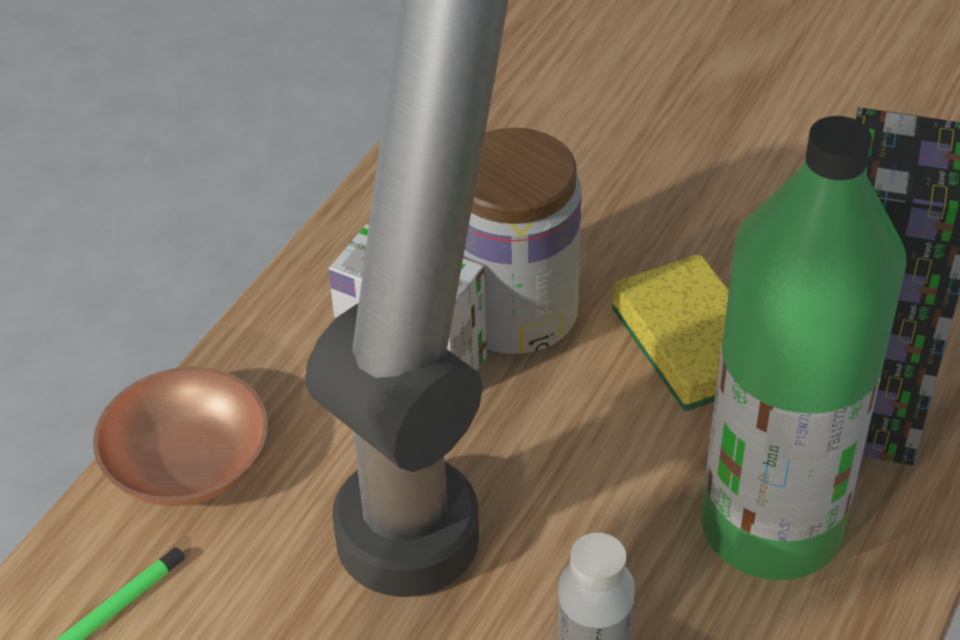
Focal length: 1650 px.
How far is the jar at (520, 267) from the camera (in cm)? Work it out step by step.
Real size ≈ 15.2 cm
Edges: (518, 353), (525, 128)
Size in pixels = √((525 - 518)² + (353 - 128)²) = 225 px
Distance from the camera = focal length · real size / size in pixels = 1650 · 15.2 / 225 = 111.5 cm
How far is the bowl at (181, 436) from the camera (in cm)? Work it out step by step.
Real size ≈ 10.8 cm
Edges: (94, 436), (265, 436)
Size in pixels = 265 - 94 = 171 px
Distance from the camera = focal length · real size / size in pixels = 1650 · 10.8 / 171 = 104.2 cm
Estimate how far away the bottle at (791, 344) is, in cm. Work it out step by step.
Real size ≈ 8.6 cm
Edges: (724, 329), (882, 365)
Size in pixels = √((882 - 724)² + (365 - 329)²) = 162 px
Distance from the camera = focal length · real size / size in pixels = 1650 · 8.6 / 162 = 87.6 cm
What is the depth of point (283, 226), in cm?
249.8
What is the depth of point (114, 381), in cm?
228.8
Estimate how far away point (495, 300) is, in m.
1.082
